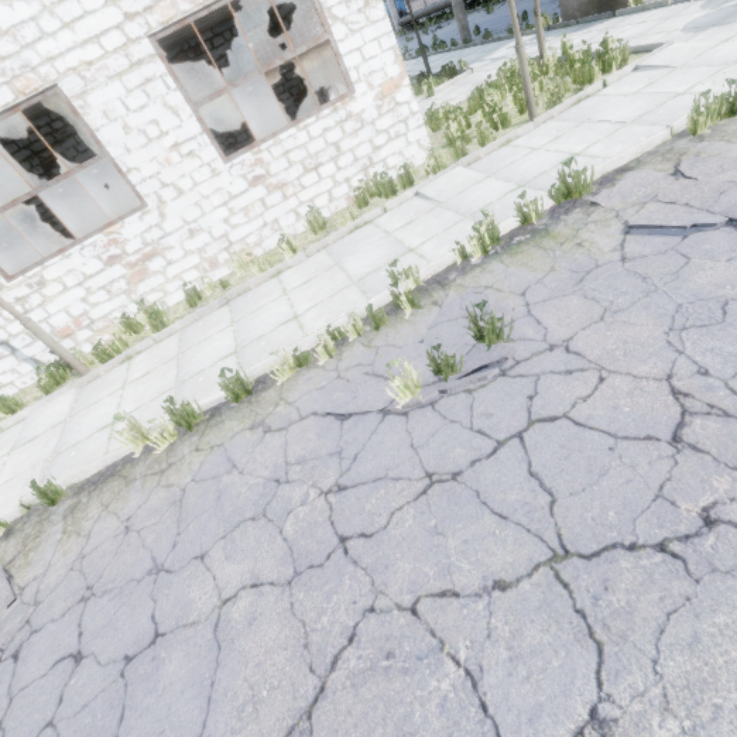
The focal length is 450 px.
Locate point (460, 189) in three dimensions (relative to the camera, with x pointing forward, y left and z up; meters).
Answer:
(7.71, -1.62, 3.08)

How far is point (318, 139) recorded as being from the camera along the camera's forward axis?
9.02 metres

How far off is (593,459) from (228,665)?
2865 millimetres

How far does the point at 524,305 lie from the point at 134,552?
452 cm

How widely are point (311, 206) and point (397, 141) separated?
2.36 meters

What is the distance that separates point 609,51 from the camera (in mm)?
8977

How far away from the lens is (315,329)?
20.3 feet

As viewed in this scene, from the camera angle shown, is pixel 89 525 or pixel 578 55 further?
pixel 578 55

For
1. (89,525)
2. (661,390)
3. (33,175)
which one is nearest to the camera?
(661,390)

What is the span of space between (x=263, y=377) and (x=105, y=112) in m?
5.78

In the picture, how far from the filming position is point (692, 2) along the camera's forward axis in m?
10.5

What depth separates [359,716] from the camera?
253 centimetres

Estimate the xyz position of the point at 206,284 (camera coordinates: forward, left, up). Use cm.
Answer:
(915, 316, 166)

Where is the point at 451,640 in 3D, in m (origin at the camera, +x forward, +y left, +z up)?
(2.61, -0.49, -1.59)

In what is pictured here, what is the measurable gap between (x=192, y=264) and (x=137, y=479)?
213 inches

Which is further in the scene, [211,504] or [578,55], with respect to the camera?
[578,55]

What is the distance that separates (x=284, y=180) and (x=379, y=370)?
6.08 meters

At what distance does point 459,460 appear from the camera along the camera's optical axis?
3.53 meters

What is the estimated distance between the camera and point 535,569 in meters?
2.68

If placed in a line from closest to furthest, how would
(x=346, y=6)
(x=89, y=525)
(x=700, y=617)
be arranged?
(x=700, y=617) < (x=89, y=525) < (x=346, y=6)

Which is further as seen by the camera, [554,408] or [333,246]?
[333,246]

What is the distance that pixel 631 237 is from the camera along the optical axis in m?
4.69

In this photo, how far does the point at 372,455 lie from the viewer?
3.99 metres
